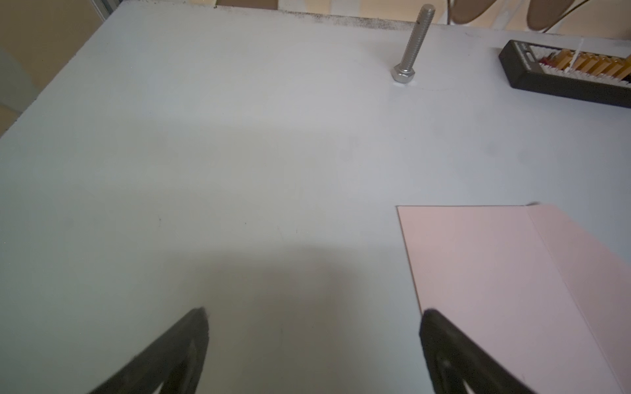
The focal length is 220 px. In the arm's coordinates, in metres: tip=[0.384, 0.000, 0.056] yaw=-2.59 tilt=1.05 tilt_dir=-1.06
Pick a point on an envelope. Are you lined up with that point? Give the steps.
Envelope: pixel (505, 273)
Going straight down, the gripper lands at: (308, 328)
Gap right in the picture ≈ 0.138 m
Gap up in the picture ≈ 0.032 m
Picture right, in the arm's axes = (cos(yaw), sin(yaw)) = (cos(-2.59), sin(-2.59)) = (-0.852, -0.524)
Picture up, in the arm's axes = (-sin(yaw), cos(yaw)) = (0.524, -0.852)
Move = gap right · picture right + gap up · picture up = 0.138 · (-0.852, -0.524) + 0.032 · (0.524, -0.852) = (-0.101, -0.100) m
New position = tip + move = (0.384, 0.000) + (-0.101, -0.100) = (0.283, -0.100) m
Distance to move = √((-0.101)² + (-0.100)²) = 0.142 m
Lined up (within 0.02 m)? 0.142 ≥ 0.02, so no
